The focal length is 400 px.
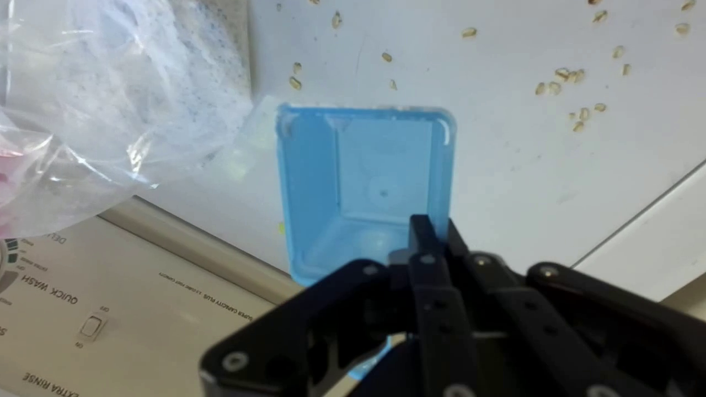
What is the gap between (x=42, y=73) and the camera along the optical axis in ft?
1.107

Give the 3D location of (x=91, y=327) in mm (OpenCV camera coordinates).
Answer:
(-228, 110, 349)

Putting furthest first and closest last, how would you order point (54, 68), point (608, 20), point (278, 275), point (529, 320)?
1. point (278, 275)
2. point (54, 68)
3. point (608, 20)
4. point (529, 320)

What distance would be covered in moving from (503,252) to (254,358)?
313mm

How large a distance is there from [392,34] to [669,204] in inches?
9.84

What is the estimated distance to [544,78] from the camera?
274 millimetres

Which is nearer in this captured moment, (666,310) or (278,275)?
(666,310)

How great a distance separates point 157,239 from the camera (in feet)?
1.357

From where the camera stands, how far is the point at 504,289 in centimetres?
10.5

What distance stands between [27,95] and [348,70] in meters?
0.288

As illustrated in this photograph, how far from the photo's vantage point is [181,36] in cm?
26.4

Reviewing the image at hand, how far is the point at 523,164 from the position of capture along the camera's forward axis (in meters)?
0.310

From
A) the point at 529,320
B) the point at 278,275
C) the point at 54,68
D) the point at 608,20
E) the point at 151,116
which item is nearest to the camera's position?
the point at 529,320

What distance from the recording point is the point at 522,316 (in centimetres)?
9.3

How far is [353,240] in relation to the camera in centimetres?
20.8

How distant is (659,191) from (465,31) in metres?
0.195

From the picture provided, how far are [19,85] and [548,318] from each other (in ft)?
1.439

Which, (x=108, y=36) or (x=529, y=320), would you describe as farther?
(x=108, y=36)

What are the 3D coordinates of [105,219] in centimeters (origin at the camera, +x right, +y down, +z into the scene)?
(-25.4, 1.9, 41.0)

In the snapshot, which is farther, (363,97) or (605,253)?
(605,253)

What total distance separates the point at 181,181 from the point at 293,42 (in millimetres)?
174

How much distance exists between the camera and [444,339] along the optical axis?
8.5 centimetres

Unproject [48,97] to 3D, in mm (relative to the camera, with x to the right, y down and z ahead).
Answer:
(-265, -89, 349)
